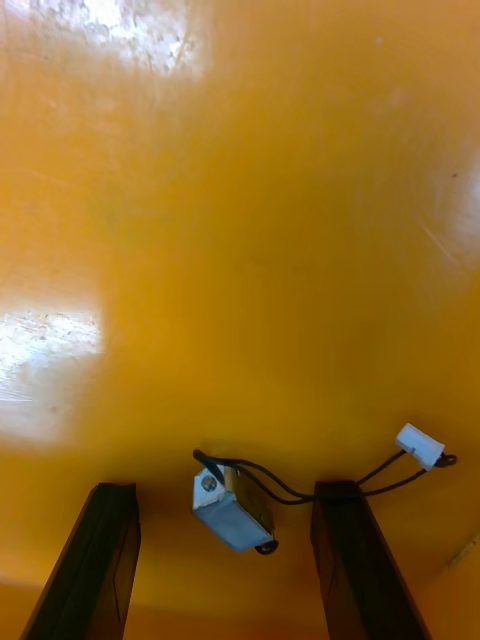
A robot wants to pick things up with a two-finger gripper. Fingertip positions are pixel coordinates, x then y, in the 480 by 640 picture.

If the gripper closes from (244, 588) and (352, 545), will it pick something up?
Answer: No

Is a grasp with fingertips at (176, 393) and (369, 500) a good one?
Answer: No

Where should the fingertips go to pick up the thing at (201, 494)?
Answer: [[174, 523], [294, 470]]

